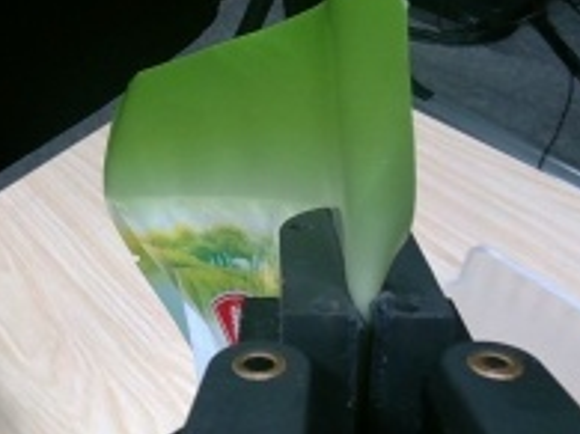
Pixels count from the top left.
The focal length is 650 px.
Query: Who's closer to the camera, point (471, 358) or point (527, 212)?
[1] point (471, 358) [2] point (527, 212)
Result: [1] point (471, 358)
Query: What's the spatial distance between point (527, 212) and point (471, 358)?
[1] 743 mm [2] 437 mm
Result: [2] 437 mm
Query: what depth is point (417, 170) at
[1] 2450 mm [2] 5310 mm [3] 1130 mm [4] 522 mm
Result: [4] 522 mm
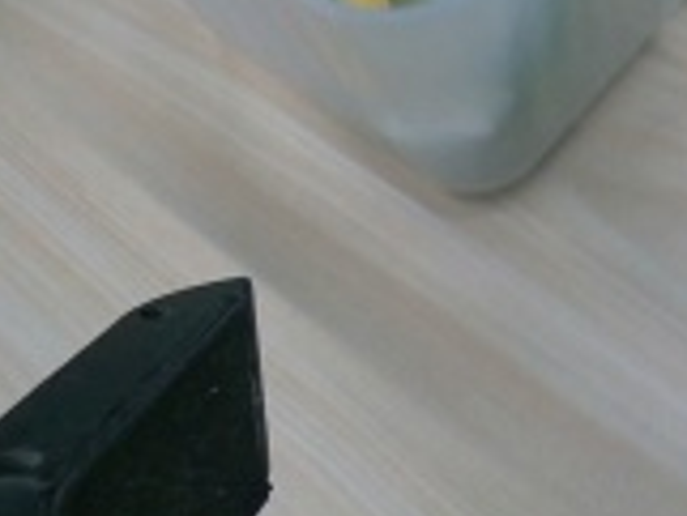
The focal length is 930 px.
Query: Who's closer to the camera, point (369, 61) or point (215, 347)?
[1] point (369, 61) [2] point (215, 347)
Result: [2] point (215, 347)
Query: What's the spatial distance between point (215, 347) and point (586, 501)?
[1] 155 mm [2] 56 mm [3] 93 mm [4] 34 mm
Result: [1] 155 mm
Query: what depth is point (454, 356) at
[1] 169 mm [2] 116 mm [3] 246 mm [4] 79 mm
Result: [3] 246 mm
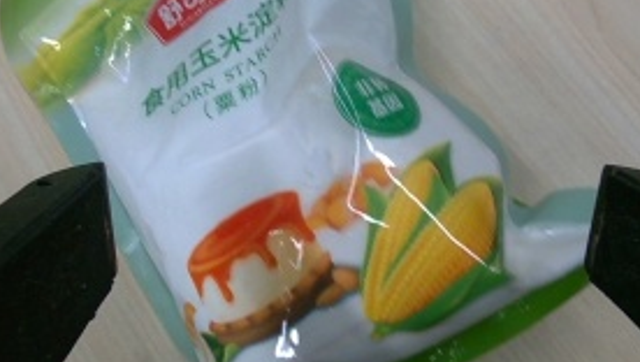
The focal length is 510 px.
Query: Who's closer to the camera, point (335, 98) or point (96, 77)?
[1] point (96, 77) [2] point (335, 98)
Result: [2] point (335, 98)
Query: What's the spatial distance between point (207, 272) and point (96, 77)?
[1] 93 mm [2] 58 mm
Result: [1] 93 mm
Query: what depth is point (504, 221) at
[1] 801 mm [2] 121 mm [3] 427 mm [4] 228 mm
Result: [2] 121 mm
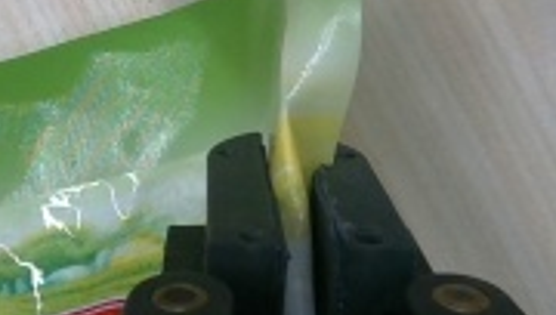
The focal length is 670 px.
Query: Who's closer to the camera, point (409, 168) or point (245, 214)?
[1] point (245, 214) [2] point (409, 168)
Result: [1] point (245, 214)
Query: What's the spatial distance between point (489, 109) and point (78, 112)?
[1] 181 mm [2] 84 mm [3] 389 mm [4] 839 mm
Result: [2] 84 mm
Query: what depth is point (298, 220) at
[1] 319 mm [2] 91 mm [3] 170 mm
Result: [2] 91 mm
